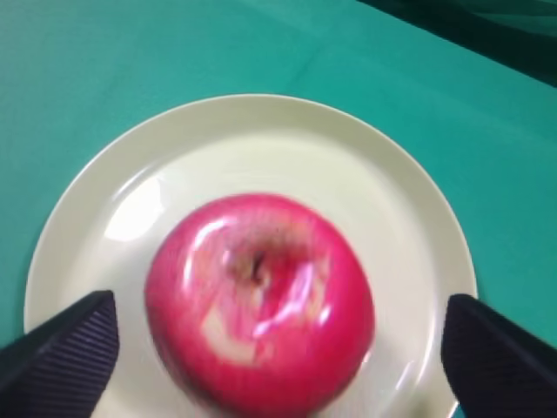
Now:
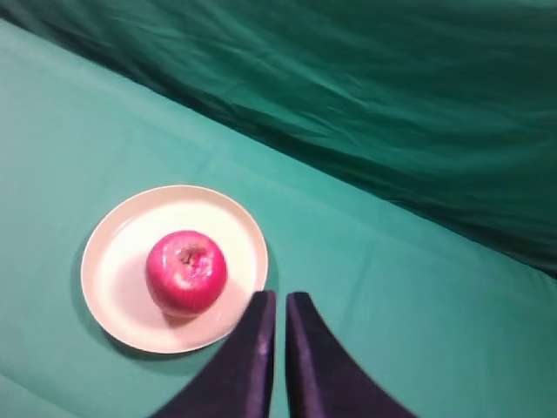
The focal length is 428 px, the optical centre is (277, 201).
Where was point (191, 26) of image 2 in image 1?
out of view
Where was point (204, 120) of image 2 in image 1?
out of view
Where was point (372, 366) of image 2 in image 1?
out of view
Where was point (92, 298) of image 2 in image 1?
hidden
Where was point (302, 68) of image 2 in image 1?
out of view
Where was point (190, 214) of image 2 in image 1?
[277, 160]
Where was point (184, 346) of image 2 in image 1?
out of view
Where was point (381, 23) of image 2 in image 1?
out of view
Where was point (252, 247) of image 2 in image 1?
[420, 244]
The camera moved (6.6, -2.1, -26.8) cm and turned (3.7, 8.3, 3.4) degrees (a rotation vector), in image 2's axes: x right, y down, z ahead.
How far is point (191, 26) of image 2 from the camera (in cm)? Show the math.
Same point in image 1: out of view, so can't triangulate
Estimated depth ≈ 52.5 cm
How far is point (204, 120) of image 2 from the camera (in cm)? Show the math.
Same point in image 1: out of view, so can't triangulate
Estimated depth ≈ 57.8 cm
